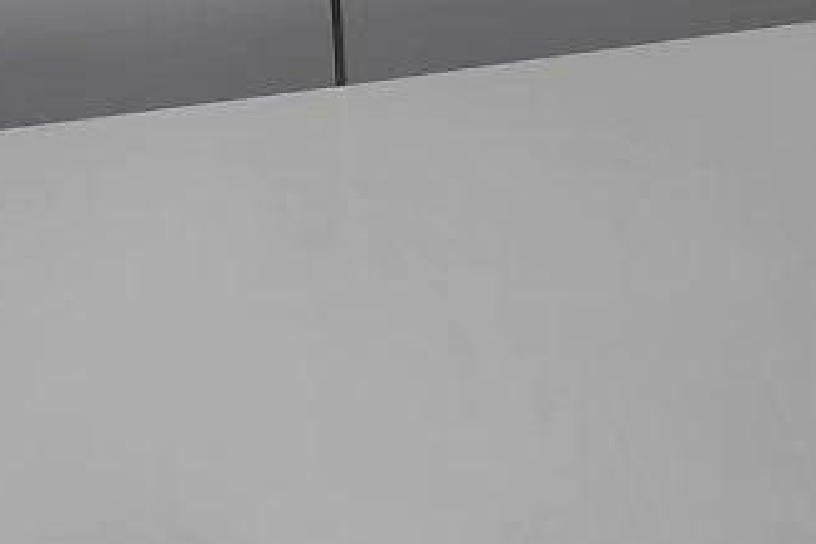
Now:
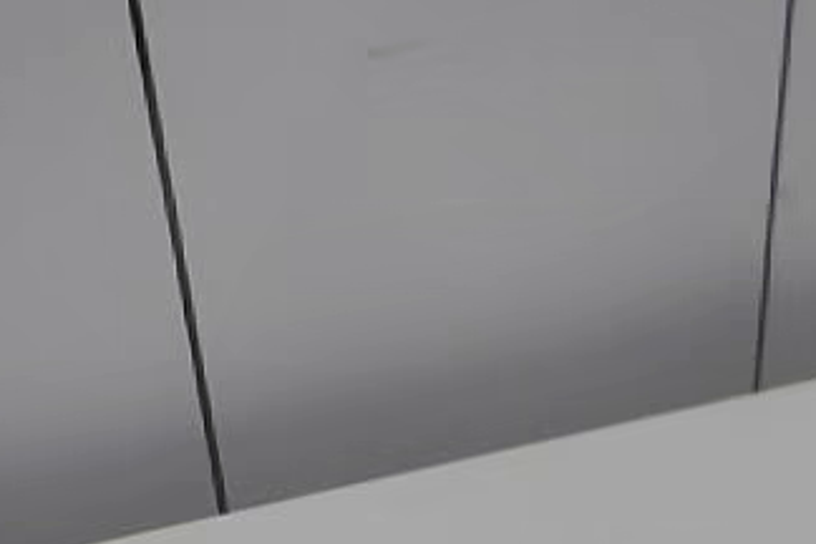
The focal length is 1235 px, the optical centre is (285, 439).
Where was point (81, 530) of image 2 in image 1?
[200, 89]
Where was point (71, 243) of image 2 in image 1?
out of view
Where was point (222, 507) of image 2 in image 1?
[341, 80]
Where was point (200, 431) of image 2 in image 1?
out of view
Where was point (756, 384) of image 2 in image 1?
out of view
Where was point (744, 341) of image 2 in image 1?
out of view
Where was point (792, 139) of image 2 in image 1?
out of view
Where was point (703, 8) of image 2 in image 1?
out of view
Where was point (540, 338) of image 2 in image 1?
out of view
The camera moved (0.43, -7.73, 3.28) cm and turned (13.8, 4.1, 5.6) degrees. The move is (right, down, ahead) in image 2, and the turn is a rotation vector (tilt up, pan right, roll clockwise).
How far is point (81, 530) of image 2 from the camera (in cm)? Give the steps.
Match in image 1: (200, 89)
Lens distortion: small
Without the rotation = (200, 89) rotated by (-13.8, -4.1, -5.6) degrees = (97, 407)
Parallax in y = 407 - 530 = -123 px
Pixels from centre = 407 - 439 = -32 px
Depth = (focal length · move down - pixels from centre · move ahead) / parallax = (1235 · (-7.73) - (-32) · 3.28) / (-123) = (-9546.55 - (-104.96)) / (-123) = -9441.59 / (-123) = 76.8 cm
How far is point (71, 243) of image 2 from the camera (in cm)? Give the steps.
Match in image 1: out of view, so can't triangulate
Estimated depth ≈ 69.1 cm
